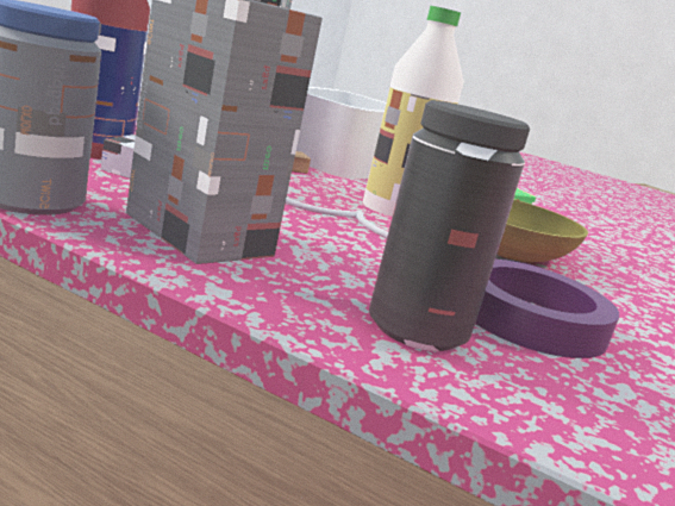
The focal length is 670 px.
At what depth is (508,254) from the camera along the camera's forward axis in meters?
0.584

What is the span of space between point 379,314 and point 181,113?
18.1 cm

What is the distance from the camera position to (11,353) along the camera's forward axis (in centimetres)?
178.4

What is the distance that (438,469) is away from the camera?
0.320 m

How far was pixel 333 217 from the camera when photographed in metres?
0.605

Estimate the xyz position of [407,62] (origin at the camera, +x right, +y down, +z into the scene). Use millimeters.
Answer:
(65, -177, 621)

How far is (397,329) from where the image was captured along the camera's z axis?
0.378 m

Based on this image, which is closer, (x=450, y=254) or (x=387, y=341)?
(x=450, y=254)

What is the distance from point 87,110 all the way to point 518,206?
16.40 inches

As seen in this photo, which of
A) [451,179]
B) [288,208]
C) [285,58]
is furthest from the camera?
[288,208]

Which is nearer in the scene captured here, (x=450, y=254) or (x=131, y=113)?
(x=450, y=254)

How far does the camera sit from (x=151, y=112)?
45.4 cm

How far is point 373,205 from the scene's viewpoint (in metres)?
0.660

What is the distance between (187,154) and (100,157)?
228 mm

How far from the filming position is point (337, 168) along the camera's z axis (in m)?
0.770

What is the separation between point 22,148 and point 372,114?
420 millimetres

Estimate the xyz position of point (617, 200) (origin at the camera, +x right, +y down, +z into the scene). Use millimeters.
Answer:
(442, -83, 1056)

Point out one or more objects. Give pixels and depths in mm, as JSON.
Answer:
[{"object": "bottle", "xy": [407, 101], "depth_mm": 622}, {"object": "box", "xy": [219, 120], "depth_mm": 399}, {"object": "jar", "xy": [448, 224], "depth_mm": 353}]
